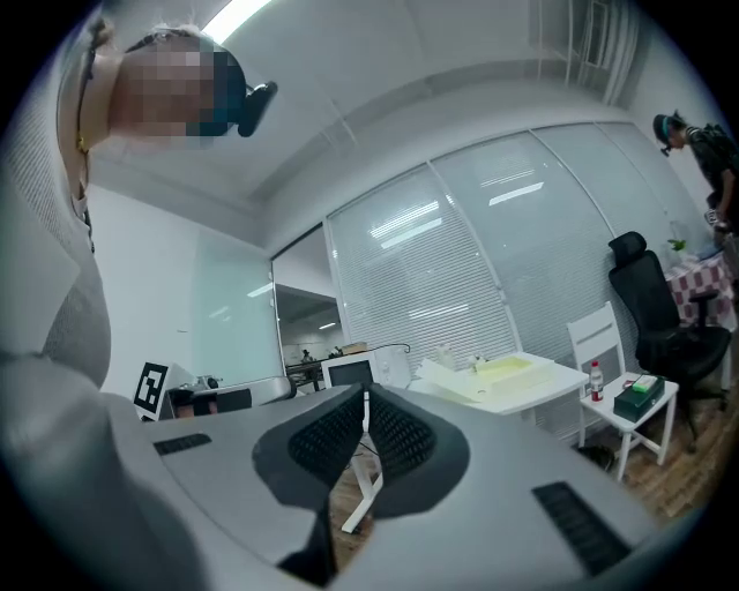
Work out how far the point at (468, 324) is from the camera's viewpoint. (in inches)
Roughly 38.6in from the viewpoint.
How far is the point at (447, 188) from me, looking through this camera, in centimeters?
About 113.4cm.
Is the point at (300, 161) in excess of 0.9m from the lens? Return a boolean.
true
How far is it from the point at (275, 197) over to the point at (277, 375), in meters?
They're about 2.306m apart.
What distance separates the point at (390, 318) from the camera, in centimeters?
About 120.2cm.
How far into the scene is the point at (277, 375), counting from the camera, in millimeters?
1546mm, roughly.
